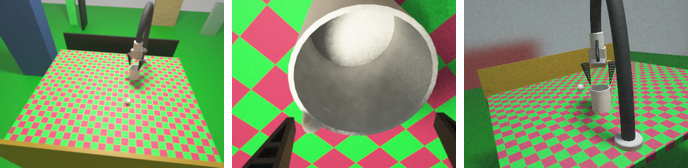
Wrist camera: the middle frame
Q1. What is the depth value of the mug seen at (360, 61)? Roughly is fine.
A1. 10 inches

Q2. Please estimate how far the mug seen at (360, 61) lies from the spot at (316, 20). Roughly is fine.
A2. 5 inches

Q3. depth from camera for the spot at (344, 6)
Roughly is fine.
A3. 5 inches

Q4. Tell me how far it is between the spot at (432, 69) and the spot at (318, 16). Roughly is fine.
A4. 3 inches

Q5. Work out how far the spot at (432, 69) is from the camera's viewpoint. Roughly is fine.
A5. 5 inches

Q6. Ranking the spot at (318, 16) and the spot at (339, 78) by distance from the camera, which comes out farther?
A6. the spot at (339, 78)

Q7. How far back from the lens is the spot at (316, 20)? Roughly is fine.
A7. 5 inches

